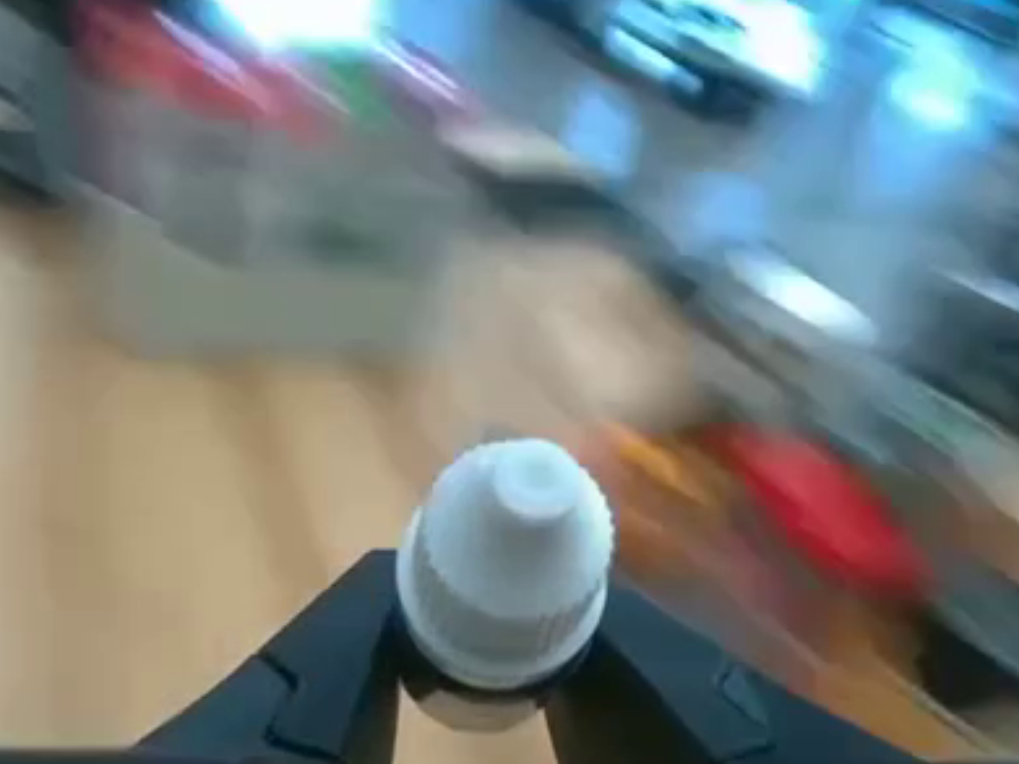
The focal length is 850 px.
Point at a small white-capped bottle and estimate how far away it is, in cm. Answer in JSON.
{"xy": [501, 590], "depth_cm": 7.6}
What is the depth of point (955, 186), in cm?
320.4
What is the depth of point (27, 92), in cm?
56.5
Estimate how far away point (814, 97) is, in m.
3.703
